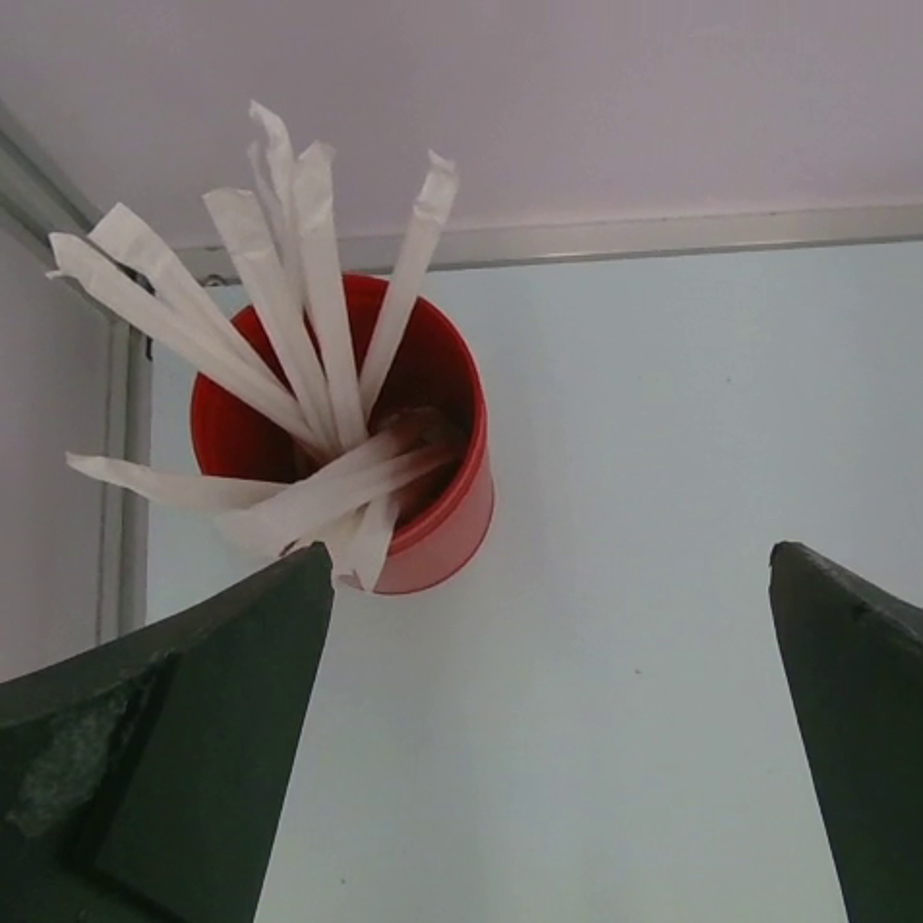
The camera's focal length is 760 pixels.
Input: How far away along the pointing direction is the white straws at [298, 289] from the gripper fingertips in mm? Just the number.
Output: 132
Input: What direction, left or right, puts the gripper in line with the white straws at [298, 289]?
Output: left
